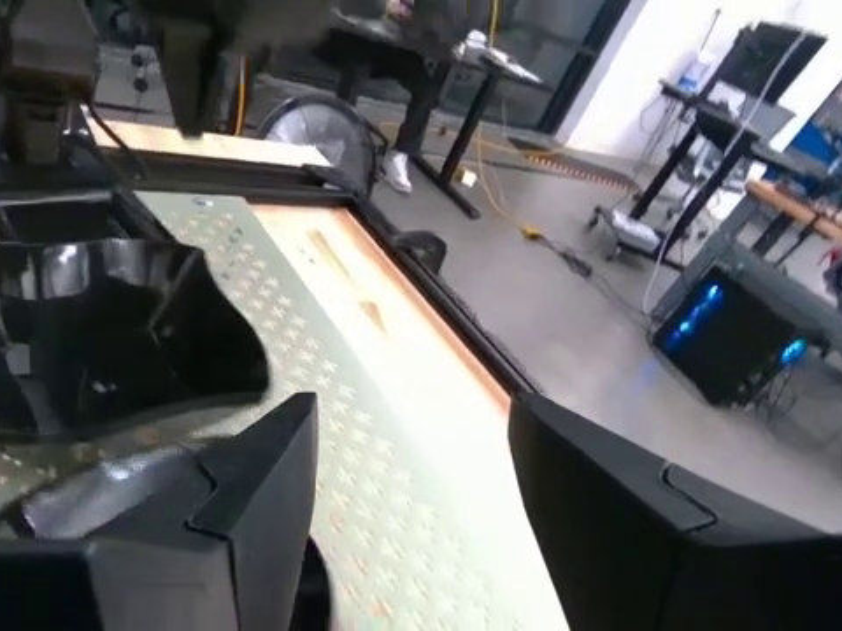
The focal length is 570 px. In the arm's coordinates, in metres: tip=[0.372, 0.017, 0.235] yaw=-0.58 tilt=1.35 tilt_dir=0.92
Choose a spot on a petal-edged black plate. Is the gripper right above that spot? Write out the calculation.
Petal-edged black plate: at (85, 333)
Where the gripper would land: below the image
Offset right in the image ≈ -0.101 m
Offset up in the image ≈ 0.099 m
Image right, in the arm's axes = (cos(yaw), sin(yaw)) = (cos(-0.58), sin(-0.58)) = (0.836, -0.548)
Image up, in the arm's axes = (-sin(yaw), cos(yaw)) = (0.548, 0.836)
Move = offset right × image right + offset up × image up = -0.101 × (0.836, -0.548) + 0.099 × (0.548, 0.836) = (-0.030, 0.138) m
Target = tip + move = (0.372, 0.017) + (-0.030, 0.138) = (0.342, 0.155) m
Length of the move = √((-0.030)² + 0.138²) = 0.141 m
Lined up (within 0.02 m)? 0.141 ≥ 0.02, so no
